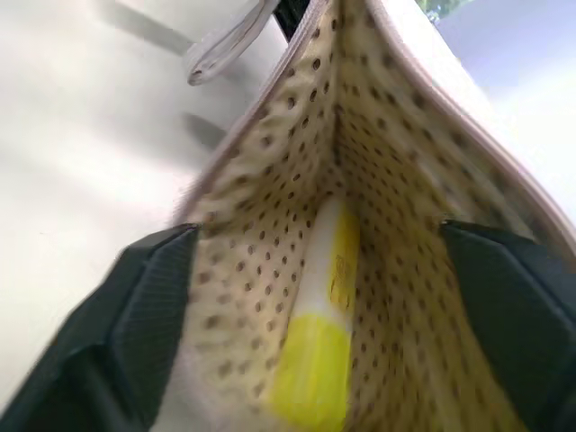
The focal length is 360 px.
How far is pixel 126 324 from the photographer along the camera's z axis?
0.198 feet

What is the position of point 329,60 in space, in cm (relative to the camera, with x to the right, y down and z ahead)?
(1.4, -4.6, 10.6)

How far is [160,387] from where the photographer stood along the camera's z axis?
0.232ft

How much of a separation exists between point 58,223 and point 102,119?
0.046 metres

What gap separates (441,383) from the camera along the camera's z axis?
0.106 metres

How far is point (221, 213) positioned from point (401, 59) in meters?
0.064

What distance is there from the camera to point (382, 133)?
11.0 cm

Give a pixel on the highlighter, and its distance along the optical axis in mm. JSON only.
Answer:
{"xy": [319, 342], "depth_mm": 127}

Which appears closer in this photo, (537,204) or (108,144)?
(537,204)

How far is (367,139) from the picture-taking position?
119 millimetres

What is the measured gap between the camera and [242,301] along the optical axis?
0.403 feet

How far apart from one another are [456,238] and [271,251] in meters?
0.069

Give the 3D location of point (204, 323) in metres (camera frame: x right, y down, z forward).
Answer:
(-0.023, 0.032, 0.105)

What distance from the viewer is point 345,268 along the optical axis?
147mm

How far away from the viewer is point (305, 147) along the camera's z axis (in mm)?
127

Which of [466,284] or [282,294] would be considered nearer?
[466,284]

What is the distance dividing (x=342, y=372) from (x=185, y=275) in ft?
0.235

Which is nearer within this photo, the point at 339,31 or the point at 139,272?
the point at 139,272
